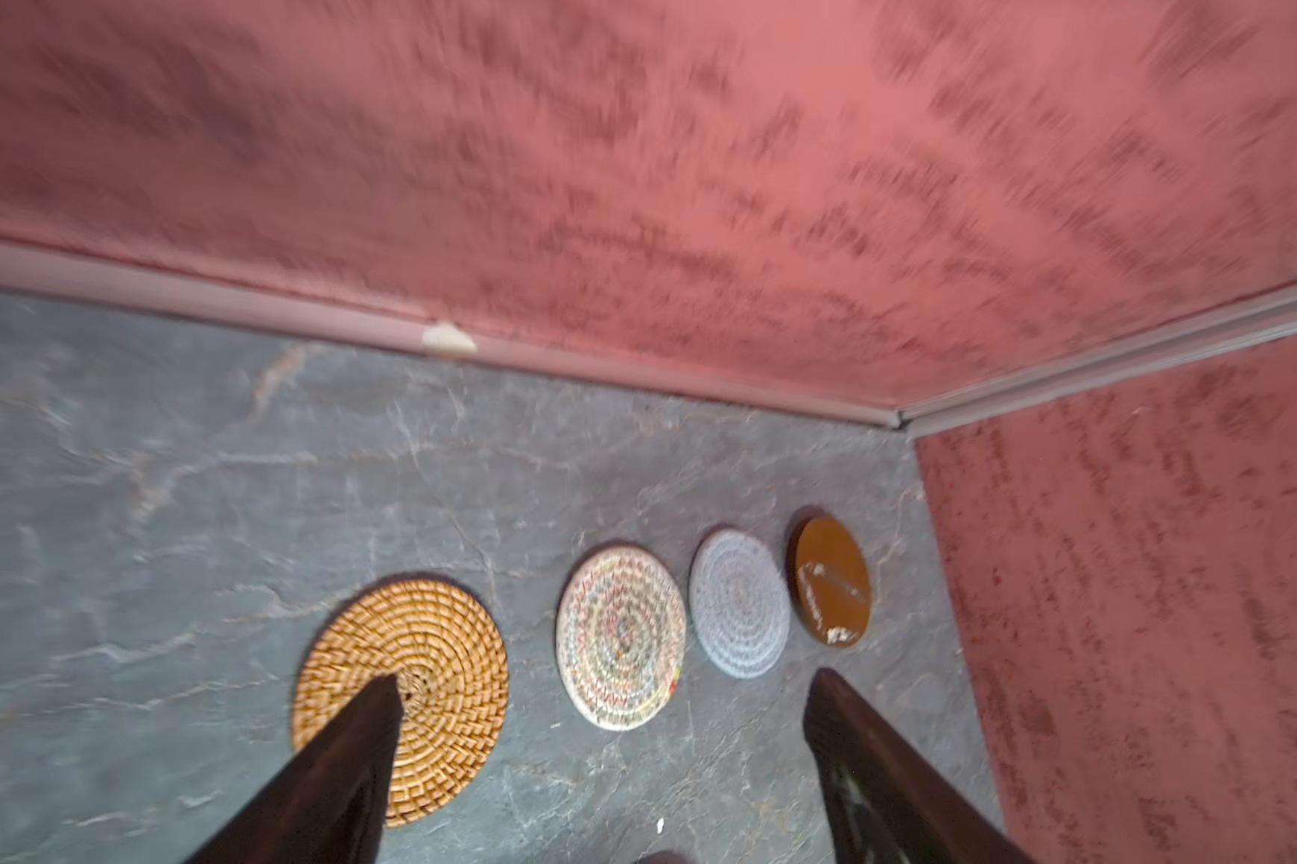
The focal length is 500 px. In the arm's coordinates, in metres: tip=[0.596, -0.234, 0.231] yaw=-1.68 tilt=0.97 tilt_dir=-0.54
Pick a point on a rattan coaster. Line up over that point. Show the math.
Rattan coaster: at (417, 629)
Where the gripper would land: (379, 659)
Offset right in the picture ≈ 0.017 m
Offset up in the picture ≈ 0.013 m
Picture right, in the arm's axes = (cos(yaw), sin(yaw)) = (cos(-1.68), sin(-1.68)) = (-0.109, -0.994)
Picture up, in the arm's axes = (-sin(yaw), cos(yaw)) = (0.994, -0.109)
Move = offset right · picture right + offset up · picture up = 0.017 · (-0.109, -0.994) + 0.013 · (0.994, -0.109) = (0.011, -0.018) m
Goal = tip + move = (0.596, -0.234) + (0.011, -0.018) = (0.607, -0.252) m
Distance to move = √(0.011² + (-0.018)²) = 0.021 m
Already lined up (within 0.02 m)? 0.021 ≥ 0.02, so no
